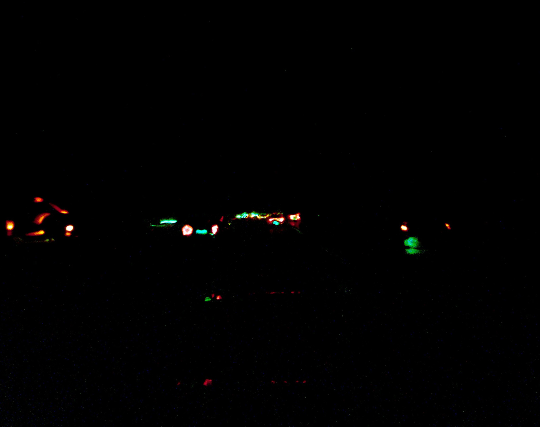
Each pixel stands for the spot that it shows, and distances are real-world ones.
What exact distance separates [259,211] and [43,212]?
55225 millimetres

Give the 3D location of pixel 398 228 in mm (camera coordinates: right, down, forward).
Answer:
(3559, 465, 5749)

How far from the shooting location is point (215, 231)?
27.4ft

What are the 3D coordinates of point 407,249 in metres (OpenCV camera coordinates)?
(3.44, 0.94, 5.20)

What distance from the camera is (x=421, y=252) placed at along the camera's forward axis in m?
4.70

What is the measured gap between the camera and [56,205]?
20.9ft

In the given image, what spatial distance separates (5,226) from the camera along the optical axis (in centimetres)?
513

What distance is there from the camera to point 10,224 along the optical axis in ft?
17.1

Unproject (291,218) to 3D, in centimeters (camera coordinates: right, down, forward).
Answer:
(332, 111, 3808)

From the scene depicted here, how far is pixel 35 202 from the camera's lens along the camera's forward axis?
19.1ft

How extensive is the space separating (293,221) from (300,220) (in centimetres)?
152

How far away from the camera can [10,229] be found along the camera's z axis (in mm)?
5193

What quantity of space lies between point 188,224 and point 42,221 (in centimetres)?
404

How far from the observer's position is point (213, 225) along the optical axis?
27.9 feet

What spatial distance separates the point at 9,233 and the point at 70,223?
154 cm

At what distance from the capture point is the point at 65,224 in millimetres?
6520
